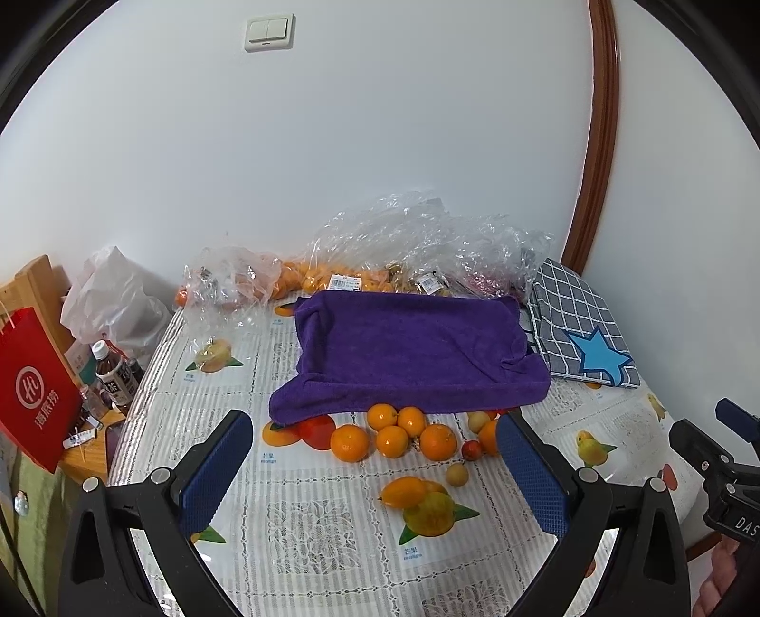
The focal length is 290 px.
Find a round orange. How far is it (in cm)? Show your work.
Pixel: (392, 442)
Edge pixels: (375, 441), (408, 441)
Apparent size = 408 − 375 = 33 px
Real size ≈ 3.4 cm
Distance from the camera = focal length × real size ÷ apparent size = 290 × 3.4 ÷ 33 = 29.9 cm
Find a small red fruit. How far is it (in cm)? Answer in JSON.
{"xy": [470, 448], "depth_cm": 28.8}
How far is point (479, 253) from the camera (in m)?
0.542
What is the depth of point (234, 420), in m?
0.093
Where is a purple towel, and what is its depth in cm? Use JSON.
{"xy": [433, 354], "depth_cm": 42.6}
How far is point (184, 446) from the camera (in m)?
0.263
